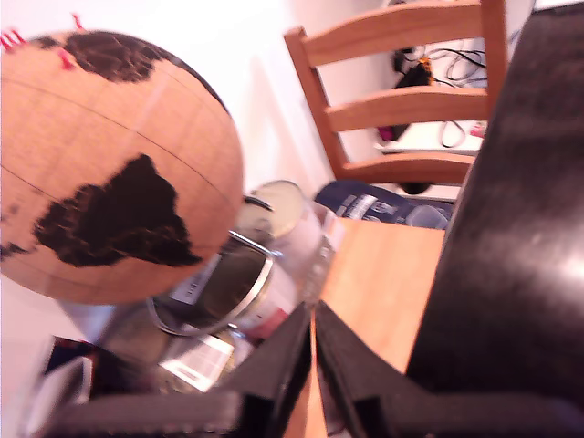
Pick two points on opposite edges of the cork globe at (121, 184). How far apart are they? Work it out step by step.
True span: about 23.7 cm
Endpoints: (121, 303), (122, 34)
Span in the image = sqrt((122 - 121)^2 + (303 - 34)^2) = 269 px
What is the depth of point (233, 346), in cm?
48.2
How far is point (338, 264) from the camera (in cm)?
64.2
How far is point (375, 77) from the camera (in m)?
1.289
